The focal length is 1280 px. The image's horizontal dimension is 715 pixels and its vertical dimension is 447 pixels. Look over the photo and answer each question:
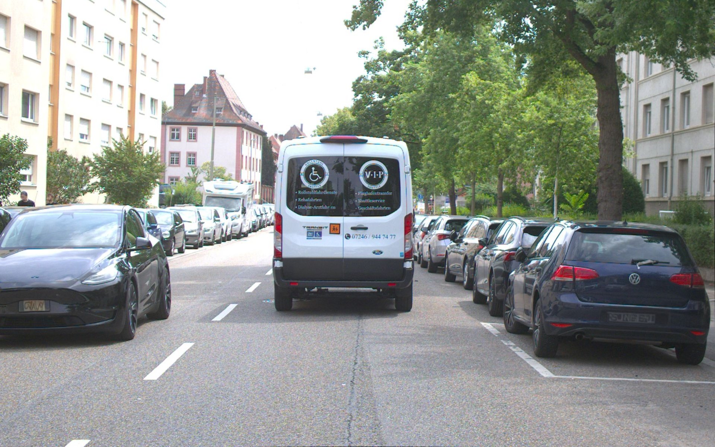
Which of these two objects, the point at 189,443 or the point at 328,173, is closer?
the point at 189,443

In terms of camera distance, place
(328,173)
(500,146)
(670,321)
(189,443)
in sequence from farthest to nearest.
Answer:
(500,146), (328,173), (670,321), (189,443)

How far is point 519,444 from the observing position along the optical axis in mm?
8493

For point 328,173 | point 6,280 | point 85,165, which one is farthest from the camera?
point 85,165

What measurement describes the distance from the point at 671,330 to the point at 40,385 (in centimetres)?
604

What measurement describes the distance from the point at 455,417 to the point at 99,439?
103 inches

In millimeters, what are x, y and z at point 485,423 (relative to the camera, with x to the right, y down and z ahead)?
(945, 1468, 9227)

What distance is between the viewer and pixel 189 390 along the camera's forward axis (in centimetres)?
1067

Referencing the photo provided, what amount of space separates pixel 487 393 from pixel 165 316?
8236mm

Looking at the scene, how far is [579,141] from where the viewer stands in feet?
142

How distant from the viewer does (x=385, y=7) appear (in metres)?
31.8

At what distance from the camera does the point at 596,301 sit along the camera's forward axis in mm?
12661

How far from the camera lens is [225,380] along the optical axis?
11.4 m

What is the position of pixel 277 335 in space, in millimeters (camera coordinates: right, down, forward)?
(-931, 1381, 15242)

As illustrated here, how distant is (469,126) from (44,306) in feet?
149

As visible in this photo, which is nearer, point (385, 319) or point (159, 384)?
point (159, 384)

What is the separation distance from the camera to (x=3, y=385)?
1110 cm

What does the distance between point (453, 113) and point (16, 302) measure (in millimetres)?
45740

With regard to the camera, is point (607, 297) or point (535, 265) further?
point (535, 265)

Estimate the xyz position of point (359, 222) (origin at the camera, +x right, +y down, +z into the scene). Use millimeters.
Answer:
(60, 41, 17127)

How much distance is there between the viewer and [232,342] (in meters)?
14.4

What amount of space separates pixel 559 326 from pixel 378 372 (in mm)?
2027

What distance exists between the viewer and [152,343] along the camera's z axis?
564 inches
